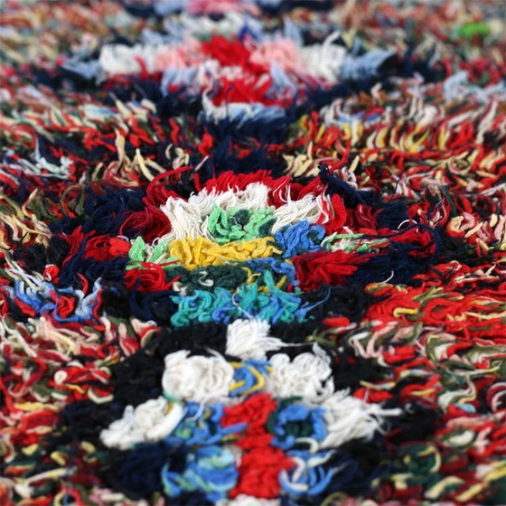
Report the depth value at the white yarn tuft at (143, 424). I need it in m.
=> 0.603
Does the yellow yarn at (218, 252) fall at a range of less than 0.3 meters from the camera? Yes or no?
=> No
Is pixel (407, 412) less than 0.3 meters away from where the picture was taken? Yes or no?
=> No
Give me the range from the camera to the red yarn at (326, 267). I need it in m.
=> 0.681
